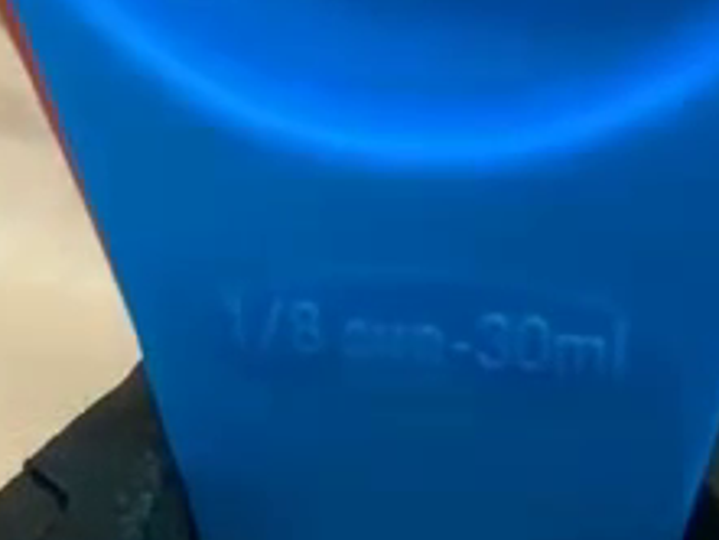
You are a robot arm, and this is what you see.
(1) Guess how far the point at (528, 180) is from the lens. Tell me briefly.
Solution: About 2.3in from the camera.
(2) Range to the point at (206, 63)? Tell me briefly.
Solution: Approximately 2.3in.
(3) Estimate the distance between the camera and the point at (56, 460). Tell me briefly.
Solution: Roughly 2.9in from the viewpoint.
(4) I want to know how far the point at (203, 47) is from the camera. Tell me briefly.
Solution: The camera is 2.3in from the point at (203, 47).
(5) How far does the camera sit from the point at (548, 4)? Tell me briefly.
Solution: 2.4in or so.
